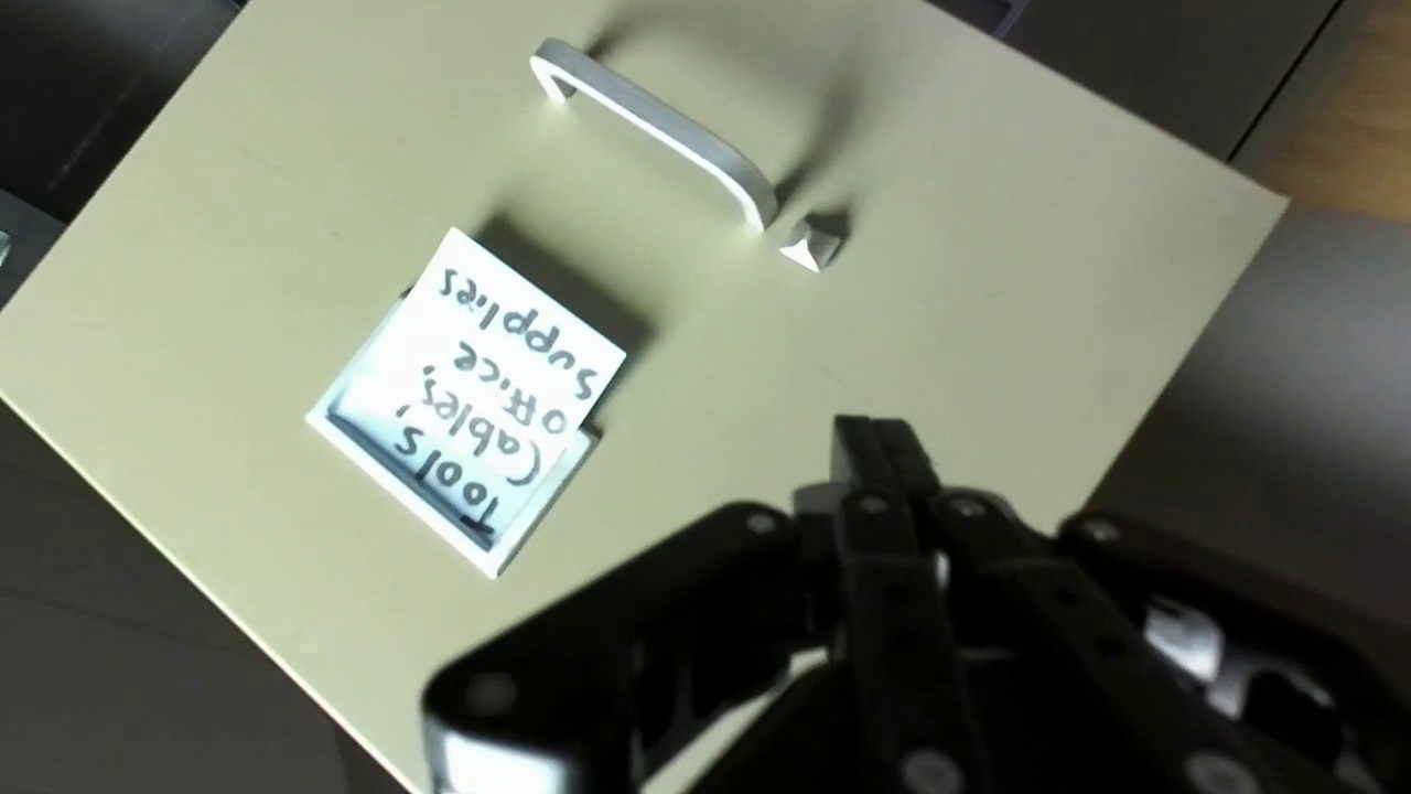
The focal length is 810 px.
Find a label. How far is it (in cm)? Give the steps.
Location: (484, 375)
Edge pixels: (403, 482), (541, 293)
Apparent size = sqrt((541 - 403)^2 + (482 - 293)^2) = 234 px
Actual size: about 7.7 cm
Distance = focal length * actual size / apparent size = 810 * 7.7 / 234 = 26.7 cm
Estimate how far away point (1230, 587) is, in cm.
10.7
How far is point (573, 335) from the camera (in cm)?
26.3
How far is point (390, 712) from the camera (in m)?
0.254
